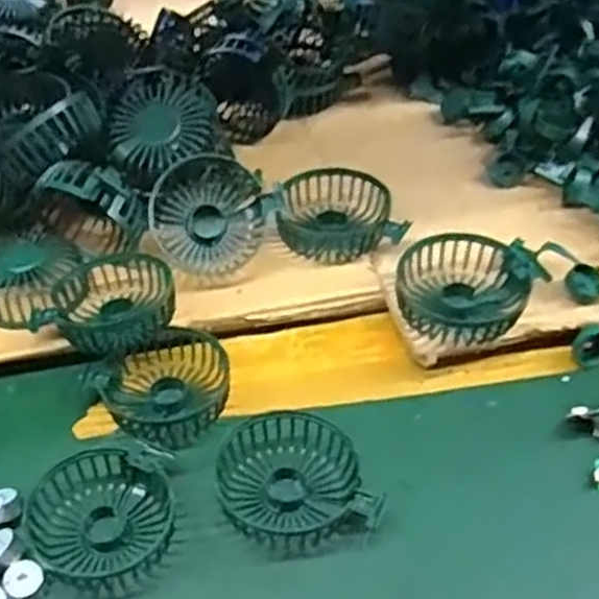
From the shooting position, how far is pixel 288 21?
0.826 m

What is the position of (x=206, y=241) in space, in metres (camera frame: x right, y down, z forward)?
(-0.073, -0.043, 0.603)

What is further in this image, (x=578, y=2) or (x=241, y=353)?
(x=578, y=2)

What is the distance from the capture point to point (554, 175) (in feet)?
2.282

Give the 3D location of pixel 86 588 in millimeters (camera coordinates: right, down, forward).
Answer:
(-124, 169, 424)

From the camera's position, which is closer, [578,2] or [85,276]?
[85,276]

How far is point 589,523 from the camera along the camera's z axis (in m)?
0.470

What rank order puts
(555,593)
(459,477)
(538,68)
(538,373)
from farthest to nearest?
(538,68) > (538,373) > (459,477) > (555,593)

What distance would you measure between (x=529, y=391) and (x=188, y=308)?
0.814 ft

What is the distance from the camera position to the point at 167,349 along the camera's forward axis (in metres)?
0.565

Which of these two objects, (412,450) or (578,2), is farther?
(578,2)

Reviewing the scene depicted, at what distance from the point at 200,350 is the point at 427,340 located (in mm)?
162

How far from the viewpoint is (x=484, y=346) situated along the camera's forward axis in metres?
0.547

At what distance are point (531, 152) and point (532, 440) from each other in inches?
11.33

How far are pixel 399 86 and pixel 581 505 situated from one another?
49.3cm

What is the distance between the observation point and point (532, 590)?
0.447 meters

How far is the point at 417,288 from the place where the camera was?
580 millimetres

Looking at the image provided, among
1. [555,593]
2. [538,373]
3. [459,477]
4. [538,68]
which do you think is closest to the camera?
[555,593]

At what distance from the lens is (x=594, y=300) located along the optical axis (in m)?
0.583

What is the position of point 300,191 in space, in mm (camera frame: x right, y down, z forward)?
(-1, -87, 659)

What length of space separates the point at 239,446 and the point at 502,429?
177 millimetres

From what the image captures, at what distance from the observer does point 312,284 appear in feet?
1.971

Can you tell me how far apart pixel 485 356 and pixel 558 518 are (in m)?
0.127
